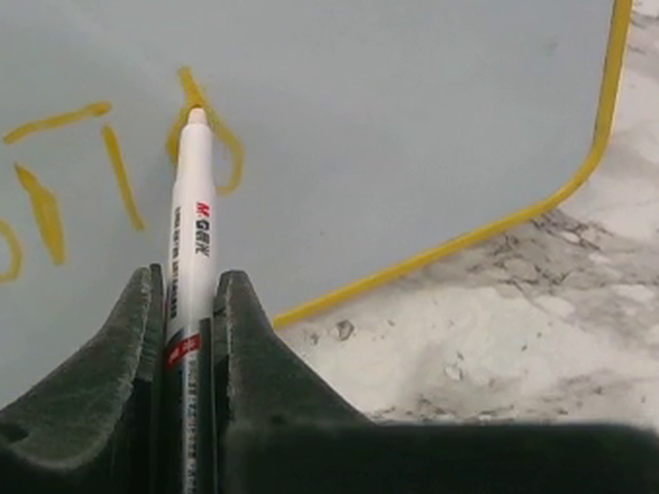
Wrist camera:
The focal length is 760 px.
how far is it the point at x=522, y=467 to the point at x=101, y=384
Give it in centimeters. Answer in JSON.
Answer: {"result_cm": 6.4}
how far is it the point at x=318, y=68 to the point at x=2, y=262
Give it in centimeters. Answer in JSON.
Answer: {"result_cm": 9.9}
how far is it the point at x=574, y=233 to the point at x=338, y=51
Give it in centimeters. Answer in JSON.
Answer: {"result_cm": 14.6}
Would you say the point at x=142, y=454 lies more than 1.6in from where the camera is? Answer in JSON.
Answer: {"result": true}
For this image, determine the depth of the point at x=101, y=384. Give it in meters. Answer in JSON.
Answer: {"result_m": 0.088}
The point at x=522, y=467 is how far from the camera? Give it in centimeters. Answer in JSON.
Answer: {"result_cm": 3.5}
